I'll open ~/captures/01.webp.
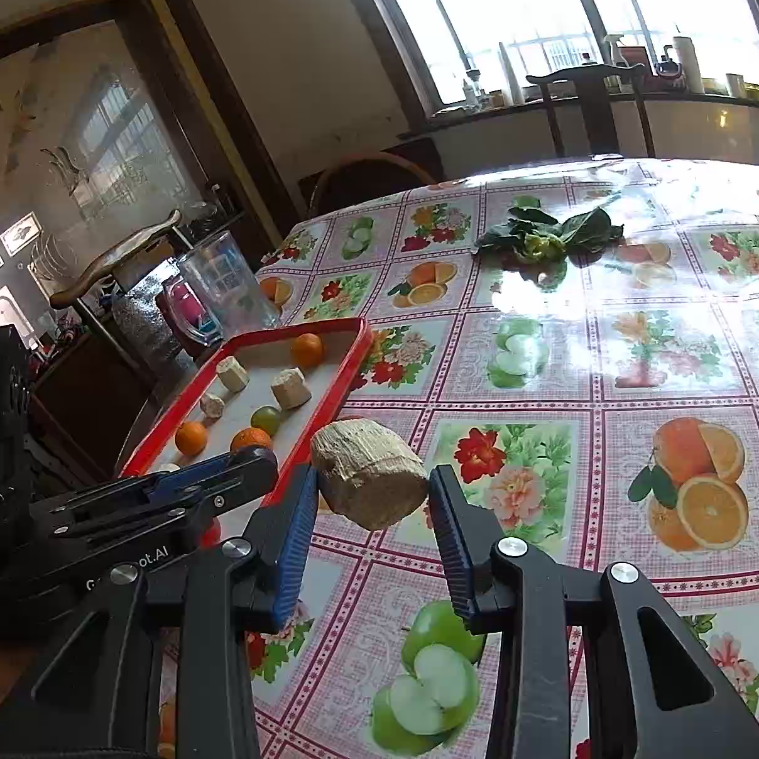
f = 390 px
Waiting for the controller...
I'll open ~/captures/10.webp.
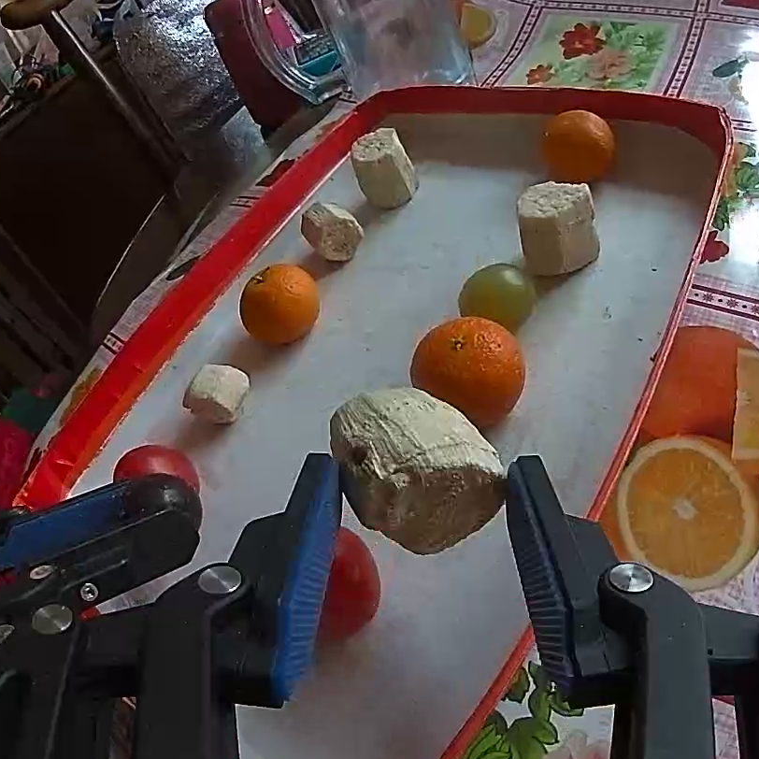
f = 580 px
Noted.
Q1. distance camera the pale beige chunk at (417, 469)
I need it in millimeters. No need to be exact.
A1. 111 millimeters.

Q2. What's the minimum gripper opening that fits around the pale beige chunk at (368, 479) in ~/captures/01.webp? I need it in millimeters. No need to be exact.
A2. 31 millimeters.

